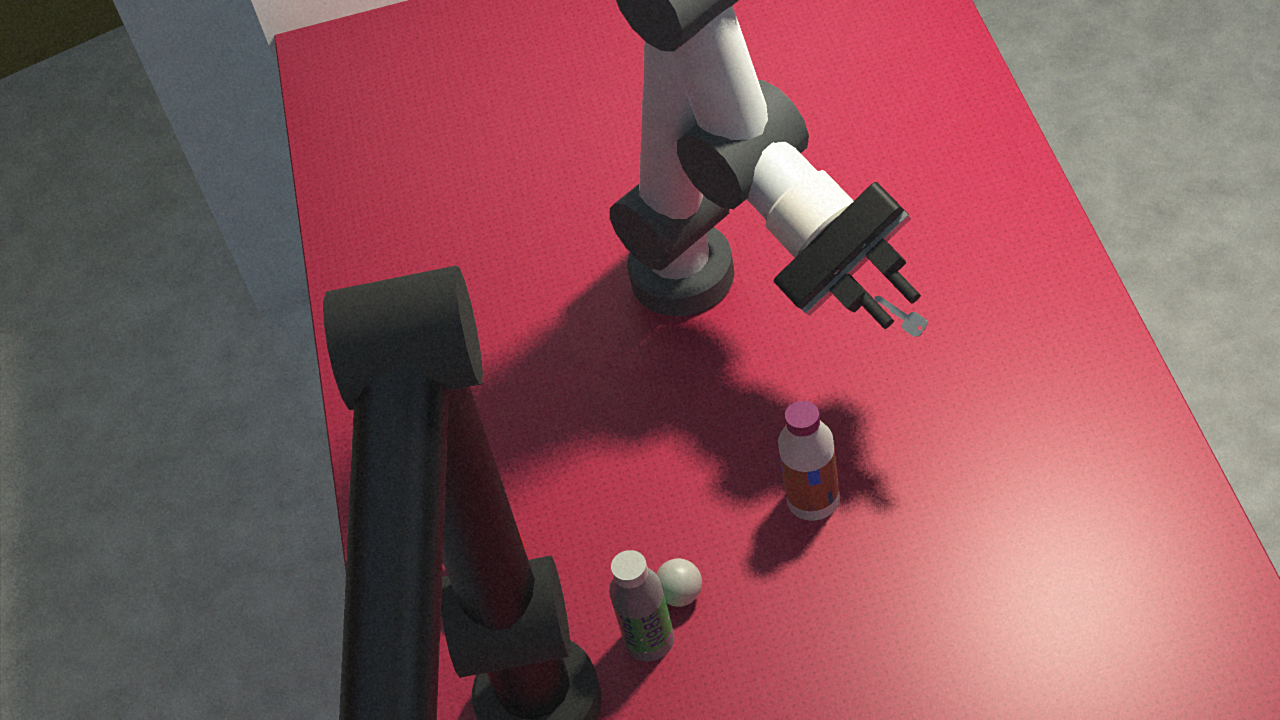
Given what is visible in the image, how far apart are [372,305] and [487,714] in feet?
1.629

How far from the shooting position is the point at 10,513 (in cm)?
289.3

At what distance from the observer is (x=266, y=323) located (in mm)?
3068

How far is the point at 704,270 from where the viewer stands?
1.898 metres

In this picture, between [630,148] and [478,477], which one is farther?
[630,148]

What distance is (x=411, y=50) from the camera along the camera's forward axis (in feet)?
7.354

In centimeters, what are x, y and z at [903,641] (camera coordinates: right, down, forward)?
(23.1, 24.6, 163.4)

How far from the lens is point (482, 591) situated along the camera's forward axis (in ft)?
4.764

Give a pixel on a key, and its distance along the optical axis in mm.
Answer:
[908, 320], 1647 mm

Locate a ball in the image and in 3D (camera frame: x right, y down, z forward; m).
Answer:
[680,582], at (0.036, 0.198, 1.661)

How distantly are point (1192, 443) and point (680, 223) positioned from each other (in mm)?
525

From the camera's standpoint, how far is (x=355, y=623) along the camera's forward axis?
1228mm

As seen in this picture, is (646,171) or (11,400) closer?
(646,171)

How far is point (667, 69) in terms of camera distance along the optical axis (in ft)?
5.326

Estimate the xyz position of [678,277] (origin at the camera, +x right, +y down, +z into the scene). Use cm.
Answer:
(3.9, -8.4, 189.4)

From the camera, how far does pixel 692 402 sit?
1.837m

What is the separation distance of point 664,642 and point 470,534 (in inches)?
12.30

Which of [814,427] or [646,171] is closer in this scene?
[814,427]

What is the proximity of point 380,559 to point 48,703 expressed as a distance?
5.320 ft
